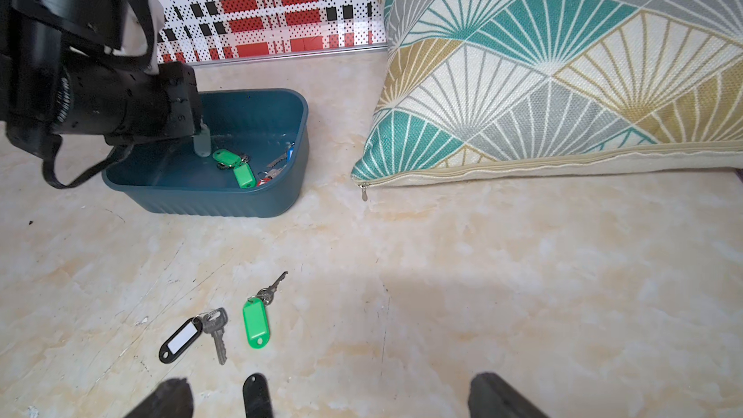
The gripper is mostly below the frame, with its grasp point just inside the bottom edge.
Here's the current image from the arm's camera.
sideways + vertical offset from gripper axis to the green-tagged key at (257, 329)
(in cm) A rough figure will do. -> The gripper should go 7 centimetres to the left and 13 centimetres down.
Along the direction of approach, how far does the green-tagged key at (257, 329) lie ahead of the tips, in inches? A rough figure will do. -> Close to 6 inches.
